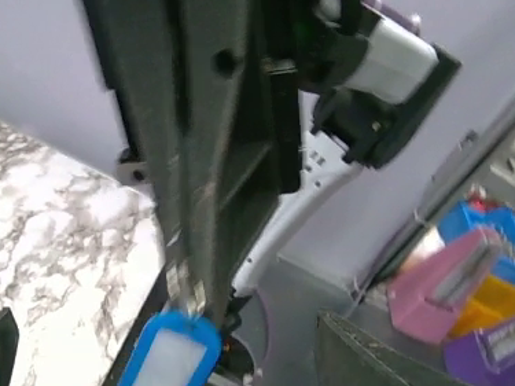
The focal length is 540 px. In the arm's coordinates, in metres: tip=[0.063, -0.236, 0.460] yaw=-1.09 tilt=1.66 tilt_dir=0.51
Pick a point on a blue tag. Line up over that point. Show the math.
Blue tag: at (177, 348)
Going straight down, the gripper lands at: (161, 329)
Gap right in the picture ≈ 0.006 m
Gap up in the picture ≈ -0.003 m
Picture right, in the arm's axes = (cos(yaw), sin(yaw)) = (cos(-1.09), sin(-1.09)) = (0.462, -0.887)
Picture up, in the arm's axes = (-sin(yaw), cos(yaw)) = (0.887, 0.462)
Move = gap right × picture right + gap up × picture up = 0.006 × (0.462, -0.887) + (-0.003) × (0.887, 0.462) = (0.000, -0.007) m
Goal = tip + move = (0.063, -0.236) + (0.000, -0.007) = (0.063, -0.243) m
Length of the move = √(0.000² + (-0.007)²) = 0.007 m
Lined up before moving (within 0.02 m)? 0.007 < 0.02, so yes
